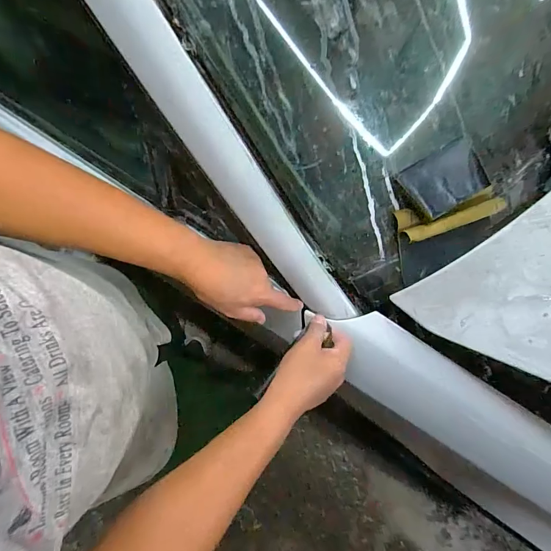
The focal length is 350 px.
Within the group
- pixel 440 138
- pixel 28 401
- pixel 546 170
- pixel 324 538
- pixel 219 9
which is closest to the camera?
pixel 28 401

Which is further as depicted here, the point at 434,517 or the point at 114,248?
the point at 434,517

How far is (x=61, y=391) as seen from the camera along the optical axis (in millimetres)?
275

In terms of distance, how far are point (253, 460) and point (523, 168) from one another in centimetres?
50.9

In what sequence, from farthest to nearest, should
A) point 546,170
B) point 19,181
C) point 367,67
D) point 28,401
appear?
point 546,170
point 367,67
point 19,181
point 28,401

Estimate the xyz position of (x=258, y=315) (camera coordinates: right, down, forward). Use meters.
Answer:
(-0.023, 0.053, 0.467)

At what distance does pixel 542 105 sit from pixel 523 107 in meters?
0.03

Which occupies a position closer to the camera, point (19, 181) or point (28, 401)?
point (28, 401)

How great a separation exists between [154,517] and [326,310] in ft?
0.98

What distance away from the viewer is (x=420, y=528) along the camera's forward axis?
50.04 inches

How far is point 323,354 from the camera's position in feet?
1.43

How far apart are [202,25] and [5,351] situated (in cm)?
32.9

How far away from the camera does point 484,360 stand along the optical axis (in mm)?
446

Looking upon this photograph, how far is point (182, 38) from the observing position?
0.32 metres

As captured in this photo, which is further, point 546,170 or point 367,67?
point 546,170

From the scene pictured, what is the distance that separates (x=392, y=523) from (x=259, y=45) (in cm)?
156.1

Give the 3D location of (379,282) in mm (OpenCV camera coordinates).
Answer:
(143, 10, 485)

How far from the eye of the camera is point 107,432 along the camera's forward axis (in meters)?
0.32

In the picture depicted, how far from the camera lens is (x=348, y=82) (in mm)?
380

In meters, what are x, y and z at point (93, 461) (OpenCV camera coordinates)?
(-0.159, 0.163, 0.308)

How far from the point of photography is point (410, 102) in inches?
16.04

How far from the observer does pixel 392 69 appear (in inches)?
15.31

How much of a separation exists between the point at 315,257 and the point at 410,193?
0.465 ft
